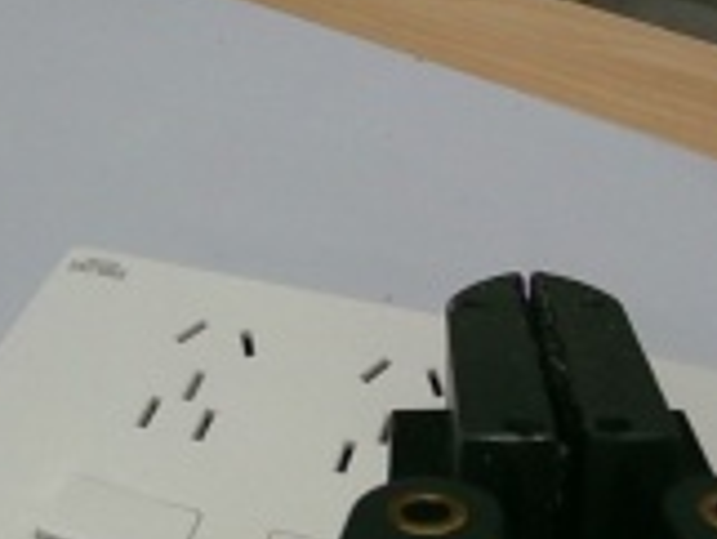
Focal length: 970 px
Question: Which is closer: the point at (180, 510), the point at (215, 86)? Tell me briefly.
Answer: It's the point at (180, 510).

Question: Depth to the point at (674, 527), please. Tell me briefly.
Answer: 6.8 centimetres.

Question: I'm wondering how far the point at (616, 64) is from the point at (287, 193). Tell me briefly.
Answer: Somewhere around 15.4 centimetres.

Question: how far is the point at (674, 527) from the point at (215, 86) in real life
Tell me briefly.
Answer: ~28.6 centimetres

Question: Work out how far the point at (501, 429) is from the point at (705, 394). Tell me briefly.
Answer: Somewhere around 13.9 centimetres.

